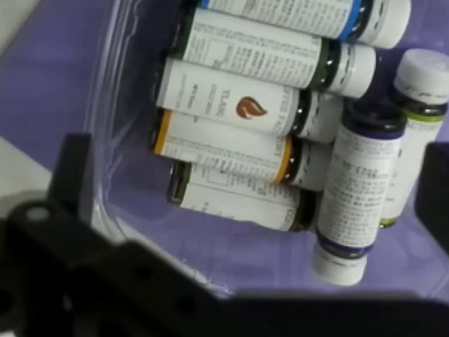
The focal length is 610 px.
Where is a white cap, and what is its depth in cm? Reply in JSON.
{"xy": [430, 72], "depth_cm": 22.6}
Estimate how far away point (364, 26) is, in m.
0.22
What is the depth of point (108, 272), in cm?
9.1
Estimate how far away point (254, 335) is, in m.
0.08
